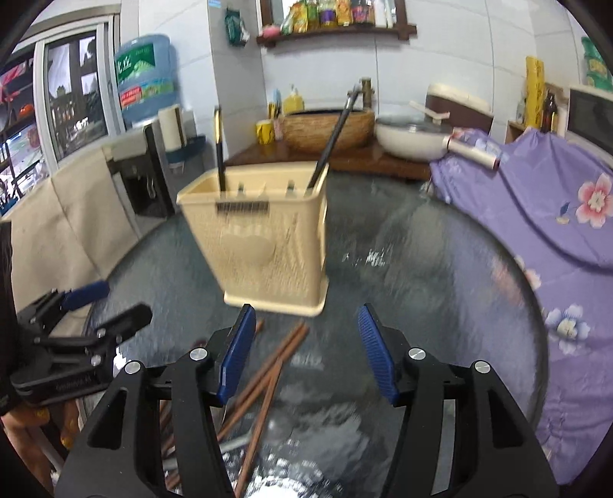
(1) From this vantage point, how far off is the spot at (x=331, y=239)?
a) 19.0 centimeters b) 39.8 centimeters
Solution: b
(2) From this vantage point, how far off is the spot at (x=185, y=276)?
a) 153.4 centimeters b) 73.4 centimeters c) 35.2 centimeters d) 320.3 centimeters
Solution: c
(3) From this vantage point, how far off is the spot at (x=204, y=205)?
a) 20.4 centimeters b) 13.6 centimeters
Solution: a
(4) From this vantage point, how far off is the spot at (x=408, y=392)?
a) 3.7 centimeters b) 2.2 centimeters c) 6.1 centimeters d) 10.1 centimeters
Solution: c
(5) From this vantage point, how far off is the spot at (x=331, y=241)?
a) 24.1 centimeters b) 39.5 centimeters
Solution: b
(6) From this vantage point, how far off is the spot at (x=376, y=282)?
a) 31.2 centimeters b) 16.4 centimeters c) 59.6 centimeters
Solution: a
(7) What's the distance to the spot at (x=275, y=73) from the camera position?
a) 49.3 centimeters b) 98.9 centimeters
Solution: b
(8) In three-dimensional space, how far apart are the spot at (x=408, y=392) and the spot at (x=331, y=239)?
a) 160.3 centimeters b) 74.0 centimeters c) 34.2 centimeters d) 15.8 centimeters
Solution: c
